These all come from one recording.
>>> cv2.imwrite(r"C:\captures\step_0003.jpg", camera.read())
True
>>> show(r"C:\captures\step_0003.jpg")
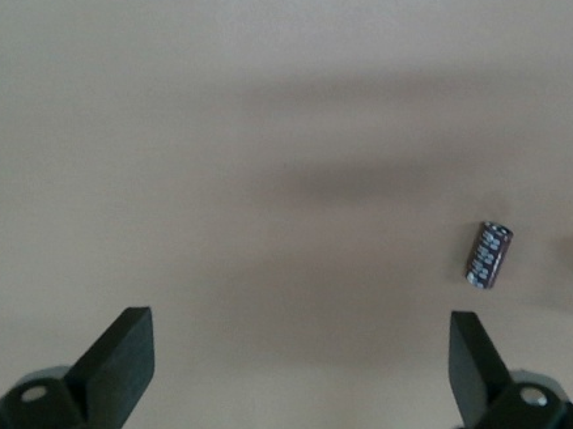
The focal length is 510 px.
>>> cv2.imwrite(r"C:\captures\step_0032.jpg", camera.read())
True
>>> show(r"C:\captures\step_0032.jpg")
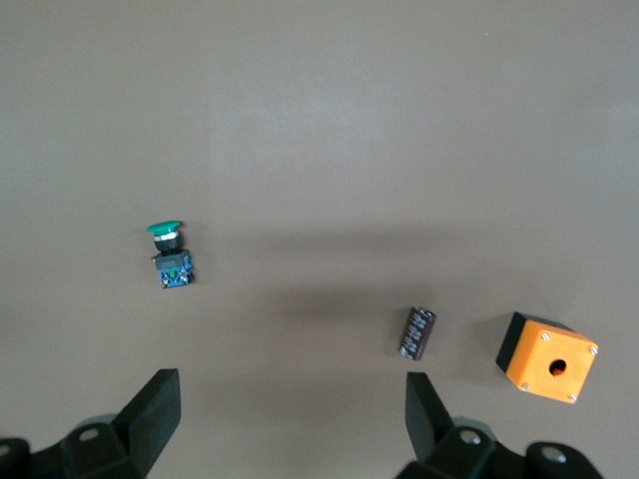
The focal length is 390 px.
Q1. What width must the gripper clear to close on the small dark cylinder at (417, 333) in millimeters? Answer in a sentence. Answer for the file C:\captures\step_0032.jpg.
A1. The breadth of the small dark cylinder at (417, 333) is about 32mm.

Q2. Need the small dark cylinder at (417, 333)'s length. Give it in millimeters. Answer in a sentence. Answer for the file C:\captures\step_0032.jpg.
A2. In real life, the small dark cylinder at (417, 333) is about 66mm long.

